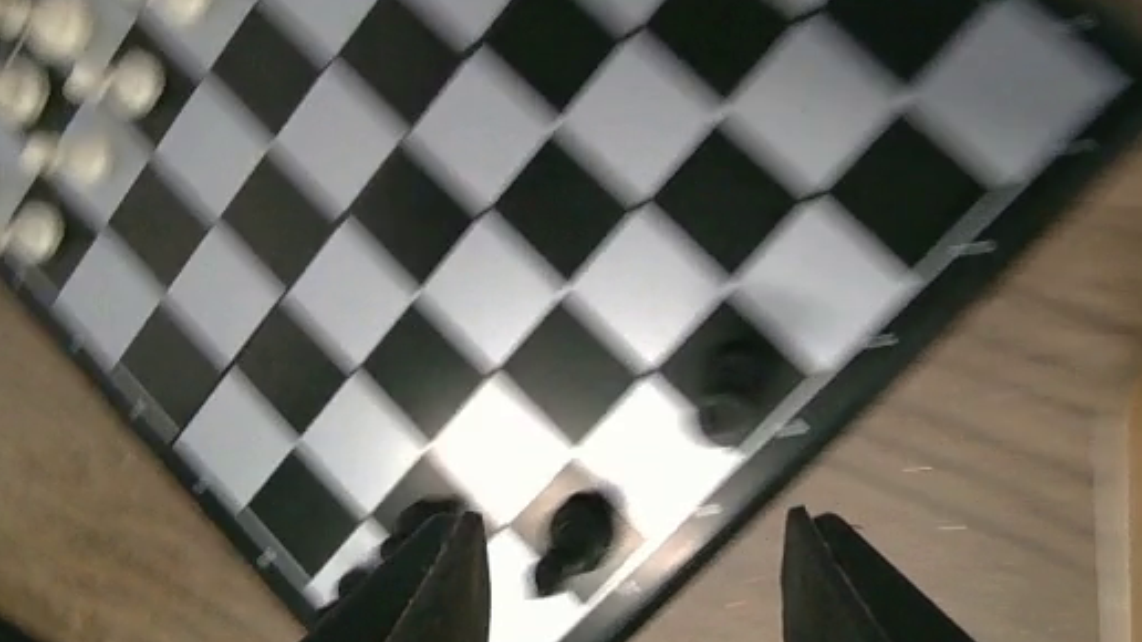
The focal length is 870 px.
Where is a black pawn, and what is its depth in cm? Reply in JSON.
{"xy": [583, 532], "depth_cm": 23.3}
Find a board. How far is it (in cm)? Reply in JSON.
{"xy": [607, 71], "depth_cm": 22.7}
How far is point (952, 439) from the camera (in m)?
0.23
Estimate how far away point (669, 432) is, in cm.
22.9
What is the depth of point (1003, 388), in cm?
22.1
